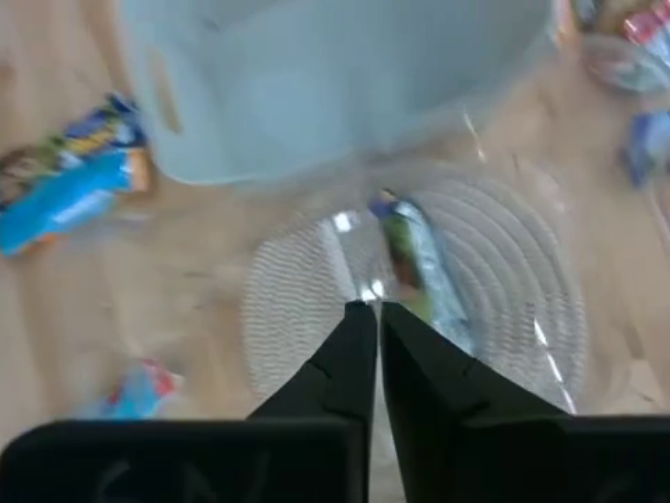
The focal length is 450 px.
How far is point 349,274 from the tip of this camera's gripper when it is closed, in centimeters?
16.3

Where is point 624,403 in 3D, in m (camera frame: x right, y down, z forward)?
(0.156, 0.081, 0.240)

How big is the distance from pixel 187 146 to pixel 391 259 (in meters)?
0.127

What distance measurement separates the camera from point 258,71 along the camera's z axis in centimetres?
29.7

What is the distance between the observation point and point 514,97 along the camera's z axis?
0.868 feet

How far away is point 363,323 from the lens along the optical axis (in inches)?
3.61

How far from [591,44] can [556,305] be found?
0.477 ft

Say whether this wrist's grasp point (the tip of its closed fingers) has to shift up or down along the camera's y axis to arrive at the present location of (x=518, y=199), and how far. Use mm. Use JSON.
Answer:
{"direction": "up", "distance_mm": 48}

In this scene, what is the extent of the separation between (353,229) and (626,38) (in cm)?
17.7

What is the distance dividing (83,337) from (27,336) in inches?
1.86

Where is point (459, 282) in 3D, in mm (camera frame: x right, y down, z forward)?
(70, 17, 252)

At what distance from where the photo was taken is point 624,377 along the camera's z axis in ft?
0.790

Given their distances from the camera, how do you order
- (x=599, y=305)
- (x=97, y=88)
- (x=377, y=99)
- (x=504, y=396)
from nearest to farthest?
(x=504, y=396)
(x=599, y=305)
(x=377, y=99)
(x=97, y=88)

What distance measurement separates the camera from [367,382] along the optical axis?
68 mm

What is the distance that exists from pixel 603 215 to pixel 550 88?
7.9 cm

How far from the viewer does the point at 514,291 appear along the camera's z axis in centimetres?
25.1

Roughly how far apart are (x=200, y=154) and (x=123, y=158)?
78 millimetres

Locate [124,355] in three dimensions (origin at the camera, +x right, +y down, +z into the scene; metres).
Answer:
(-0.142, 0.070, 0.309)

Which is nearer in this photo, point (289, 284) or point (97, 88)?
point (289, 284)

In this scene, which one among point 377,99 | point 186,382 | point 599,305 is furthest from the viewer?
point 186,382

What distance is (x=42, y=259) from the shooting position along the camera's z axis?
13.01 inches

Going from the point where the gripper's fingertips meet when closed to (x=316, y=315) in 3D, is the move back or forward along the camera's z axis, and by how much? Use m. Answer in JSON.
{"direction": "forward", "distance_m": 0.166}

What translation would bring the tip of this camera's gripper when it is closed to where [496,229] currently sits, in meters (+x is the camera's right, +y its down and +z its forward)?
(0.079, -0.030, 0.146)

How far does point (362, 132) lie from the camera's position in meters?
0.278

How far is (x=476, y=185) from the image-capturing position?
10.27 inches

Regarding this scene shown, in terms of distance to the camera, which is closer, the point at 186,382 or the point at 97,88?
the point at 186,382

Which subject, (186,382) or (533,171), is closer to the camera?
(533,171)
